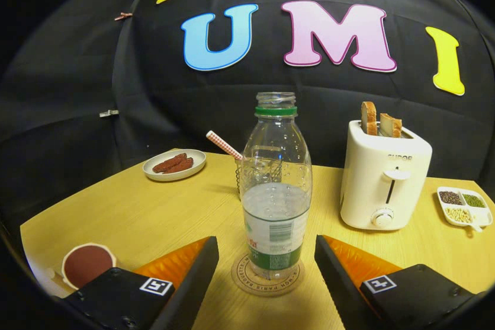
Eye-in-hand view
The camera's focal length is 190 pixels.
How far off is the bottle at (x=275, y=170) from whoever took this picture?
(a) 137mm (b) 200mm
a
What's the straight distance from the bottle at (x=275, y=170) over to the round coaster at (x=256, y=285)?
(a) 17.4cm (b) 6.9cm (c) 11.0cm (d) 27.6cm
a
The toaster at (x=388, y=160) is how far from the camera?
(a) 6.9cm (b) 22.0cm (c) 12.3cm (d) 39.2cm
b
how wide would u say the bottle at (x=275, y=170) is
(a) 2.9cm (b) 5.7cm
b
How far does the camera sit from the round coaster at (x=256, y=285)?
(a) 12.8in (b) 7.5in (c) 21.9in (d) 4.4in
b
